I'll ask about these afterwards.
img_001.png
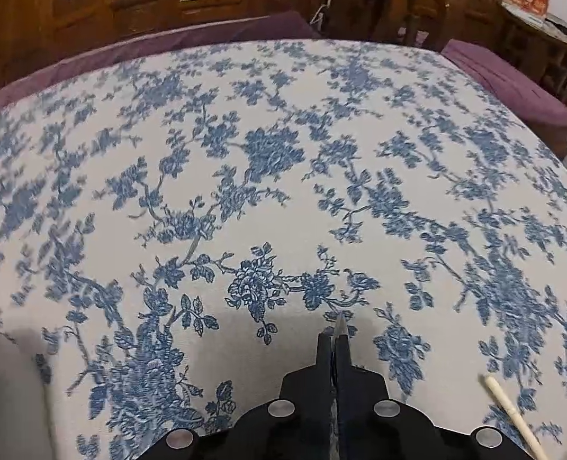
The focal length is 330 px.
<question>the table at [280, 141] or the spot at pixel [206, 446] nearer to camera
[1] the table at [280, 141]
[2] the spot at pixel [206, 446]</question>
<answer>2</answer>
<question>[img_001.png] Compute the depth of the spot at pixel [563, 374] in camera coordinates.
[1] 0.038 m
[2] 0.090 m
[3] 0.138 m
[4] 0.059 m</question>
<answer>3</answer>
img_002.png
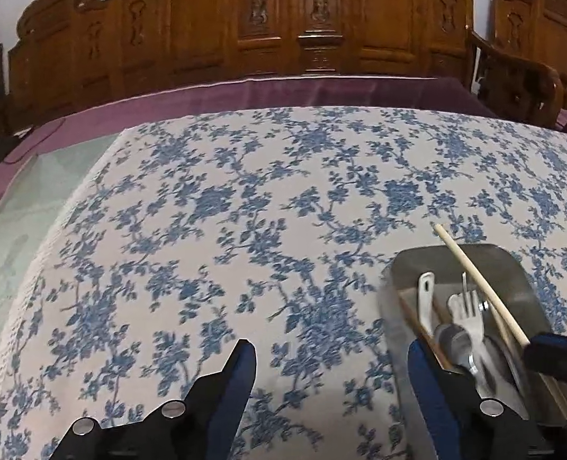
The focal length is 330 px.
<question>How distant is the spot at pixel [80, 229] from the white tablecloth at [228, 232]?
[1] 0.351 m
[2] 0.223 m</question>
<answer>2</answer>
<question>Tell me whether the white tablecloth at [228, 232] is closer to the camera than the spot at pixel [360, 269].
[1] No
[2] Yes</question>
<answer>1</answer>
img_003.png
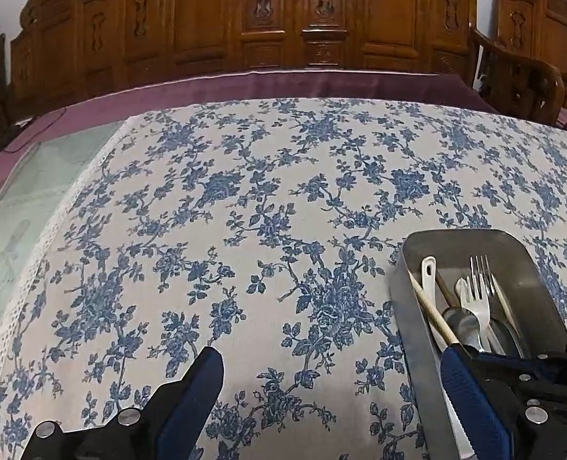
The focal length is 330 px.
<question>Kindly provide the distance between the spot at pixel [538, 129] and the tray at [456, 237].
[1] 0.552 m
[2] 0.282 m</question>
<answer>1</answer>
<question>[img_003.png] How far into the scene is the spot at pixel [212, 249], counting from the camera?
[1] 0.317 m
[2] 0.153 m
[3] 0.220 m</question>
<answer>1</answer>
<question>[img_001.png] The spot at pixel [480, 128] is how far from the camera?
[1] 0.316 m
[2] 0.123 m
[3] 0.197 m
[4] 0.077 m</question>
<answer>1</answer>
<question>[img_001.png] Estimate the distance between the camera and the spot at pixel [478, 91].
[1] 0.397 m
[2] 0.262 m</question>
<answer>1</answer>
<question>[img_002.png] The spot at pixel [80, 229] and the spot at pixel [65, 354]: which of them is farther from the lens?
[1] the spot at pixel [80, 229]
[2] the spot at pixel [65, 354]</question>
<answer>1</answer>
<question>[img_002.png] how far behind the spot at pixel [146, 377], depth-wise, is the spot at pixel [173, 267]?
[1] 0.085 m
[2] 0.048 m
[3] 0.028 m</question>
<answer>1</answer>
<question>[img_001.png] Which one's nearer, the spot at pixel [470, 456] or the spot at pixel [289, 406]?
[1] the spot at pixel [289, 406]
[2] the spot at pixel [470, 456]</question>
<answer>2</answer>
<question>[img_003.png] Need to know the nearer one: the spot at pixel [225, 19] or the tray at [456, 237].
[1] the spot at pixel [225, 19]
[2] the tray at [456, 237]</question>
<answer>2</answer>
